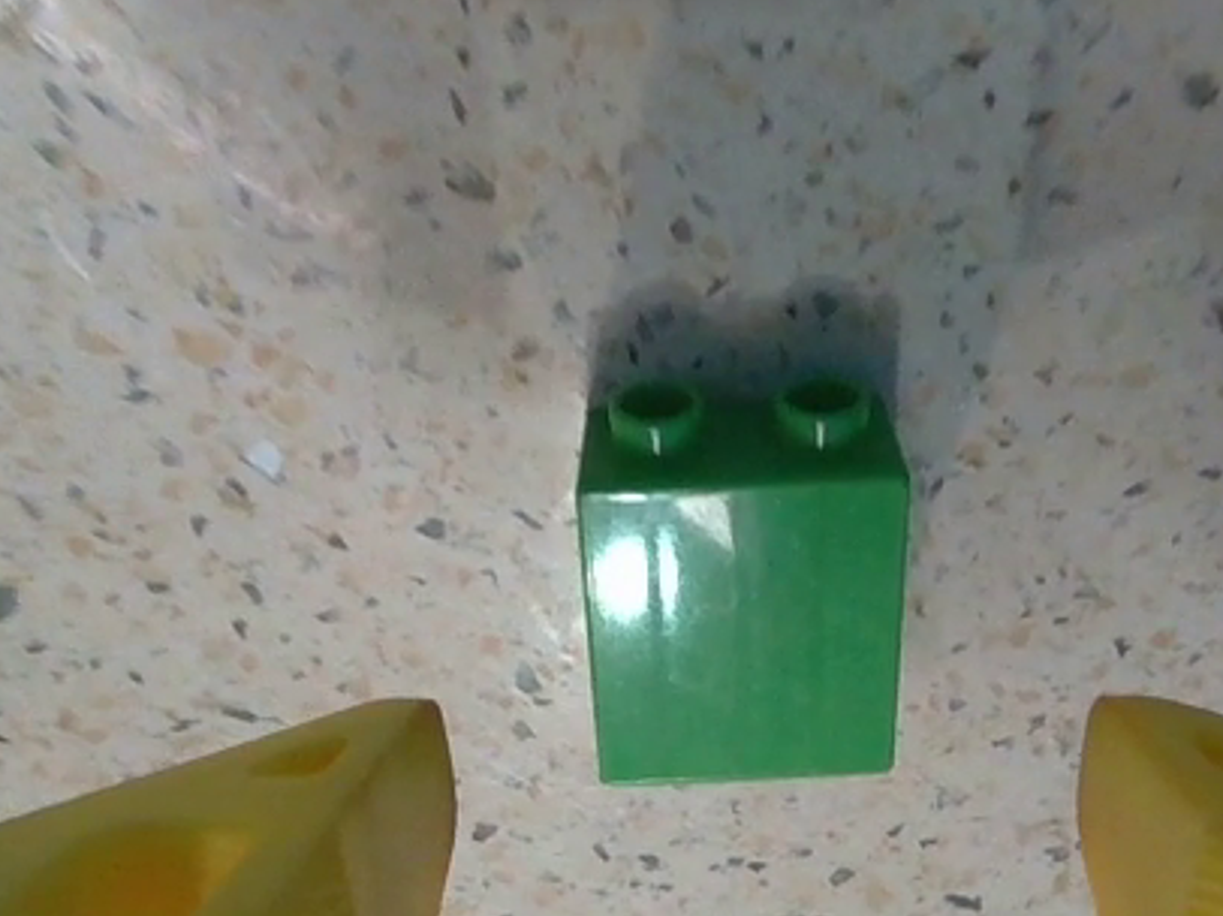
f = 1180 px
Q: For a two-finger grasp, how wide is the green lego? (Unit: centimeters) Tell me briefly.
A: It measures about 3.1 cm.
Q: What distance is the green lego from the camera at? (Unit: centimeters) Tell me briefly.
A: Looks like 11.2 cm.
